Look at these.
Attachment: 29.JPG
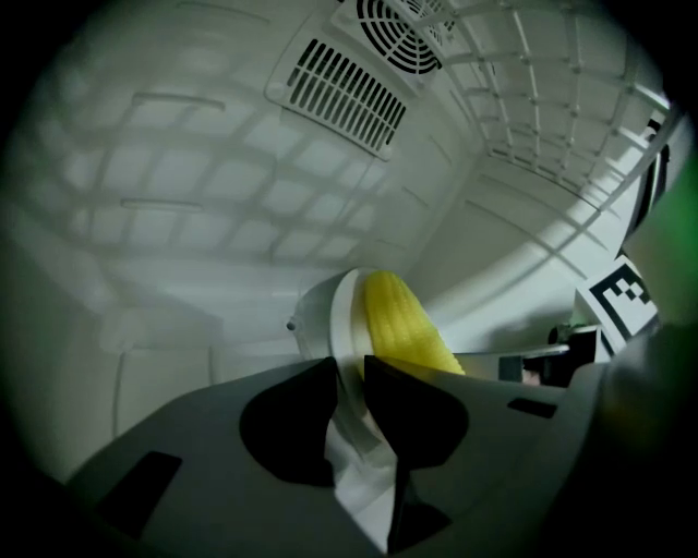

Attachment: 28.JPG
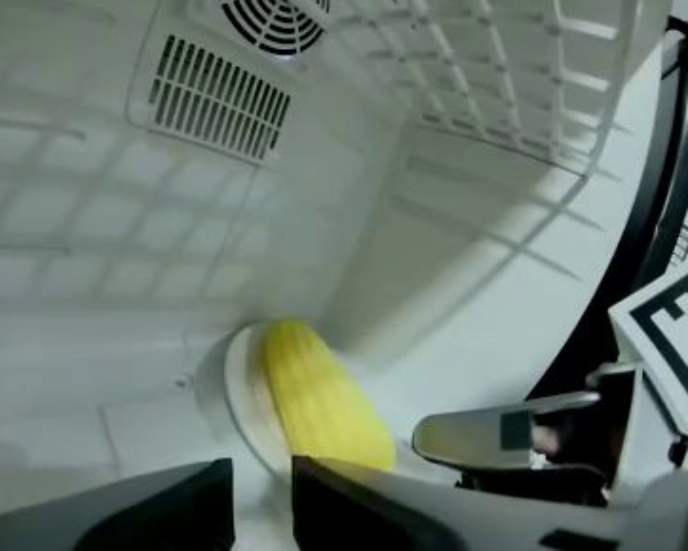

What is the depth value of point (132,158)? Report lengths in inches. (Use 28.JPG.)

4.7 inches

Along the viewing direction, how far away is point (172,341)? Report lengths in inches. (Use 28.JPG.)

6.9 inches

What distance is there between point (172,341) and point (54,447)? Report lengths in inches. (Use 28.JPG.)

4.2 inches

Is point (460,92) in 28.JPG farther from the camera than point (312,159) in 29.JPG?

yes

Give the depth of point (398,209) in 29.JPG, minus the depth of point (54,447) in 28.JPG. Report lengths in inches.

3.8 inches

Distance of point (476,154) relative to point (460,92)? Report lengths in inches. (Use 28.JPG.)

2.8 inches

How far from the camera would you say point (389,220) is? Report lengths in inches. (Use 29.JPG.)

6.8 inches

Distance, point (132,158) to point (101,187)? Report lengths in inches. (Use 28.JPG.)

0.9 inches

